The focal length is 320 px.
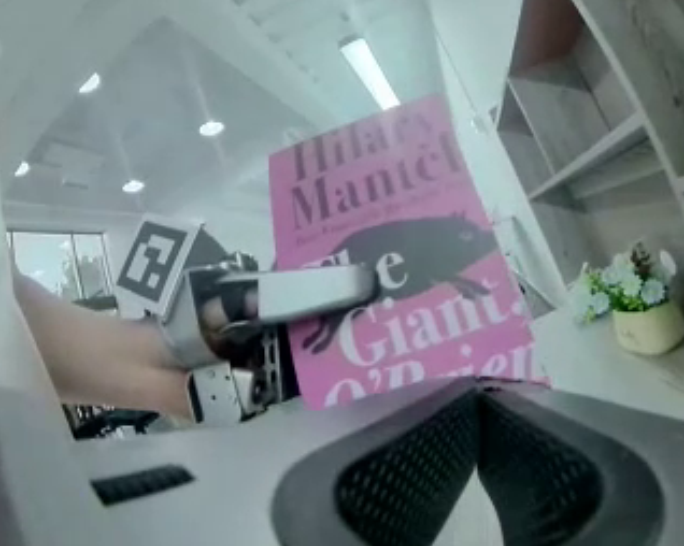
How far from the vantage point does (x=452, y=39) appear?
1413mm

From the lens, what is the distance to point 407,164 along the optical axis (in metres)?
0.236

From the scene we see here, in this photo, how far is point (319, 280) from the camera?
22.1cm

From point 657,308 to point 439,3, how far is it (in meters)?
1.797

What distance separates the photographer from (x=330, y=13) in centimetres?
202.2

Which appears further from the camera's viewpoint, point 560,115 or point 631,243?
point 631,243

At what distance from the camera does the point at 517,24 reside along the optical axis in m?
0.313

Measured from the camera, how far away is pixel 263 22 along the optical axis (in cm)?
200.0

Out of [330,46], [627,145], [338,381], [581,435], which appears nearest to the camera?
[581,435]

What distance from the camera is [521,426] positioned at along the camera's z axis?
0.077 m

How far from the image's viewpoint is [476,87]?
1.392 m

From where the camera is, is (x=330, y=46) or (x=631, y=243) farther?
(x=330, y=46)

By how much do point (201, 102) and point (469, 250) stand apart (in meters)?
2.952

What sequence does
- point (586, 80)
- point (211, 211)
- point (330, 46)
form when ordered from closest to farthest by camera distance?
point (586, 80) < point (330, 46) < point (211, 211)

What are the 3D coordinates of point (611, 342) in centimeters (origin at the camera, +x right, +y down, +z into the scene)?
(49.3, 16.0, 47.6)

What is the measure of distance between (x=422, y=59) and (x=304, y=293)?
3349 millimetres

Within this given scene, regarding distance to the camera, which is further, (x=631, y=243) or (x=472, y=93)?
(x=472, y=93)

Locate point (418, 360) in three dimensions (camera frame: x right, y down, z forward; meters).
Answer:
(0.046, 0.057, 0.208)

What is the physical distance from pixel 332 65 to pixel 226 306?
3047 mm

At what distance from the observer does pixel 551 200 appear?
704mm

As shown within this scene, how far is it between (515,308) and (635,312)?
38.7 centimetres

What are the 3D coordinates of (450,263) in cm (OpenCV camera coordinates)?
(7.1, -0.5, 20.9)

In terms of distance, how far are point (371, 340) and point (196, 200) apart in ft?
12.833
